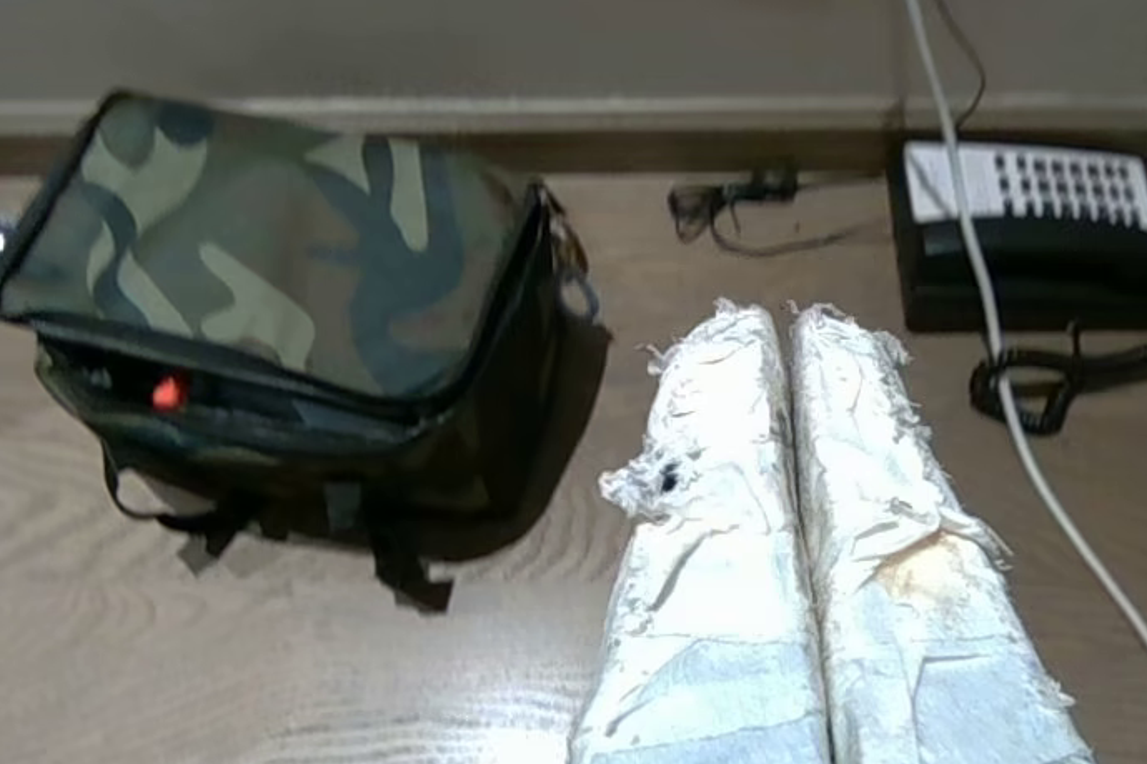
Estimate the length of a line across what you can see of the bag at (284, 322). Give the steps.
Physical size ~ 30.1 cm
Edges: (229, 538), (334, 130)
Size in the image = sqrt((334 - 229)**2 + (538 - 130)**2) = 421 px
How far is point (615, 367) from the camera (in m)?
0.842
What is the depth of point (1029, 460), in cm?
79.3
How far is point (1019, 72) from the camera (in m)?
0.842
